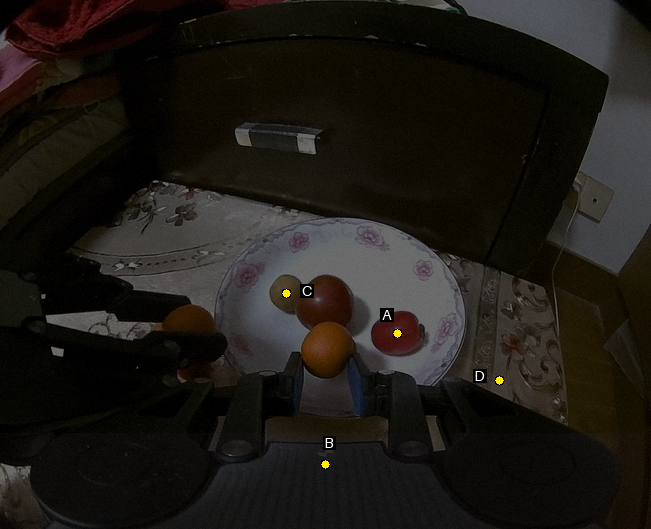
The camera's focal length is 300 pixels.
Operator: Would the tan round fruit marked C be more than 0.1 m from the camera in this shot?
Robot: Yes.
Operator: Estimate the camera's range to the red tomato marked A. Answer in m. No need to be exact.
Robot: 0.20 m.
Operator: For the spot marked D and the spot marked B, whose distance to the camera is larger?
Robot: The spot marked D.
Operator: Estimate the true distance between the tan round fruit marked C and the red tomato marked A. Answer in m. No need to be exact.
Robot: 0.09 m.
